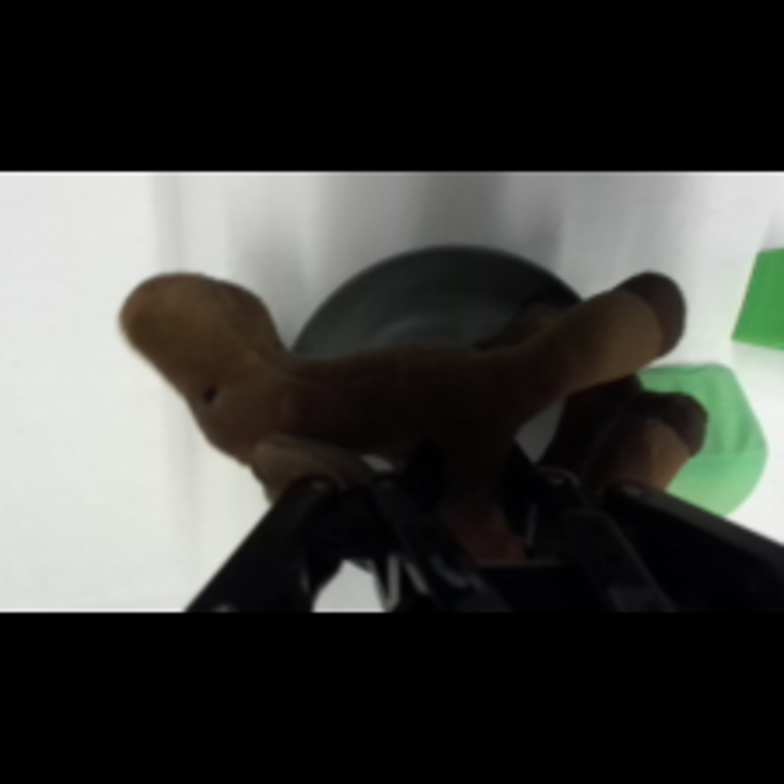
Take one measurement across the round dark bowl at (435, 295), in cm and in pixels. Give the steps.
Actual size ≈ 12.1 cm
Edges: (320, 307), (567, 287)
Size in the image = sqrt((567 - 320)^2 + (307 - 287)^2) = 248 px
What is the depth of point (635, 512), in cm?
11.0
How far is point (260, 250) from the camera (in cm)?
25.2
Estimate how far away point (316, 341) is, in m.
0.221
